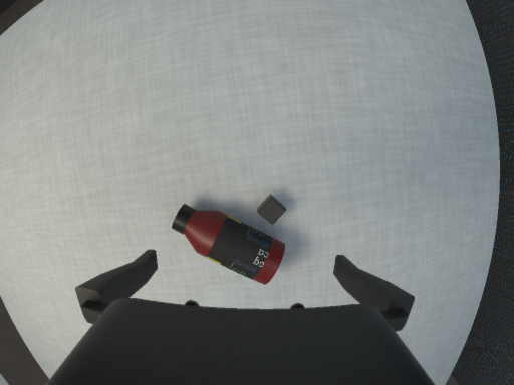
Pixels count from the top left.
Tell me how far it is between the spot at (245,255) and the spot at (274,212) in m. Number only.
0.054
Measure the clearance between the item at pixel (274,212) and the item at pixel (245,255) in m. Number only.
0.012
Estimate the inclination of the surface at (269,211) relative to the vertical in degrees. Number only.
89
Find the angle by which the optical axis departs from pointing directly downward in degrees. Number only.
9
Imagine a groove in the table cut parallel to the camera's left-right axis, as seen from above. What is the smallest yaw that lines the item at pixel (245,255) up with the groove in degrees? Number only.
27
